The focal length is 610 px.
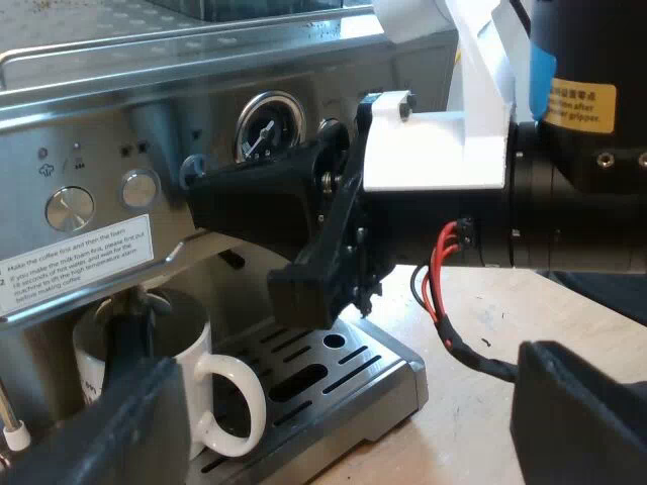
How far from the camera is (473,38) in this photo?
0.195m

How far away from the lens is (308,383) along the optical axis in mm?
482

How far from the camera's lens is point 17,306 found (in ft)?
0.817

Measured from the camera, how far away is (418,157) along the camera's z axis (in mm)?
217

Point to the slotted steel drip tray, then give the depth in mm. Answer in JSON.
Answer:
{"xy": [400, 368], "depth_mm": 498}

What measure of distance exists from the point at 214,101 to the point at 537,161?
145mm

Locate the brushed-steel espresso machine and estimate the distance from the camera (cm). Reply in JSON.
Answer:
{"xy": [122, 120], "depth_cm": 24.7}

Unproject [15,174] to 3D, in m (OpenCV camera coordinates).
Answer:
(-0.115, -0.031, 0.226)

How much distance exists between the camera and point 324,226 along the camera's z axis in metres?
0.208

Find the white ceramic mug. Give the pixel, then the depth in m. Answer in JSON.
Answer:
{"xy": [186, 338], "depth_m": 0.375}

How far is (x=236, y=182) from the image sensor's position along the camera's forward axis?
25.8 centimetres

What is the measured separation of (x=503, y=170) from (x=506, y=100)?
0.075 ft

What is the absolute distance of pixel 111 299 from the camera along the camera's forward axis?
0.319 meters

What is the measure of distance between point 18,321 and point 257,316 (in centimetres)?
28.0

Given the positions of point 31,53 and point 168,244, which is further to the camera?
point 168,244

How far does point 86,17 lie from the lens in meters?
0.321

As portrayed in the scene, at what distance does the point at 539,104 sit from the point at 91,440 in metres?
0.167

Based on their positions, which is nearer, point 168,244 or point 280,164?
point 280,164

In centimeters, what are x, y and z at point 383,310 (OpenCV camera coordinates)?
(5.6, 5.7, 65.7)

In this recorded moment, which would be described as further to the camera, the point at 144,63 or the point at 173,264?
the point at 173,264
